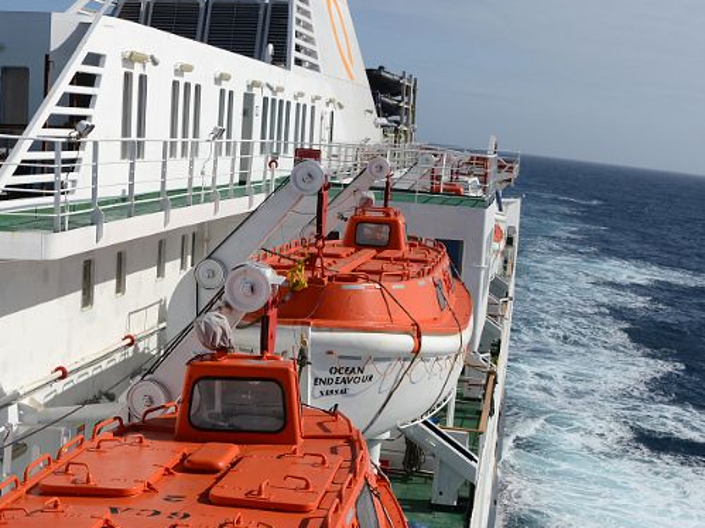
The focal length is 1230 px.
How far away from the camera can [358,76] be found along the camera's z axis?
38.5 m

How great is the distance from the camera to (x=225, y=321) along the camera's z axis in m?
11.4

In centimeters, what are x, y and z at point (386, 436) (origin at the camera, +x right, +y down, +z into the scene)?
(49, 251, 1796)

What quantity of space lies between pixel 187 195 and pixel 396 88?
35.5m

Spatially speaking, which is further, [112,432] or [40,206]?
[40,206]

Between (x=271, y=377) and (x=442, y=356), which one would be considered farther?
(x=442, y=356)

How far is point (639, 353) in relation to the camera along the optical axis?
4332 centimetres

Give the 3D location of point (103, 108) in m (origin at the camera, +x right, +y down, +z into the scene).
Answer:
(-3.26, -2.06, 16.07)

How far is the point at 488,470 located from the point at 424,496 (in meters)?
1.09

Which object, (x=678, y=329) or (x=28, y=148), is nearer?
(x=28, y=148)

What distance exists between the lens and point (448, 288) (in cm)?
2045

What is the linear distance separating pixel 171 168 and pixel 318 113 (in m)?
12.3

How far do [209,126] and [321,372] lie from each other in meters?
6.20

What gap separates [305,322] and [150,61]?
14.7 ft

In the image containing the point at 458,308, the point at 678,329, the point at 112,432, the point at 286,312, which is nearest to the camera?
the point at 112,432

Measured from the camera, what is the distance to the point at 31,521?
778 cm

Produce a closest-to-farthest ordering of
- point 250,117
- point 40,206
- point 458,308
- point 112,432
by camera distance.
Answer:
point 112,432
point 40,206
point 458,308
point 250,117

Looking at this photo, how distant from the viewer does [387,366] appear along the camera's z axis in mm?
16974

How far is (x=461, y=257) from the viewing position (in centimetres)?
2654

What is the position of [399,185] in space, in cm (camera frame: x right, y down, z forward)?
(104, -180, 2911)

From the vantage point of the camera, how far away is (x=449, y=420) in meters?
21.8

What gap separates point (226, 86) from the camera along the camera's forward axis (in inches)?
869

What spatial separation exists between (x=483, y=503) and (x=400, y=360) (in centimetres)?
291
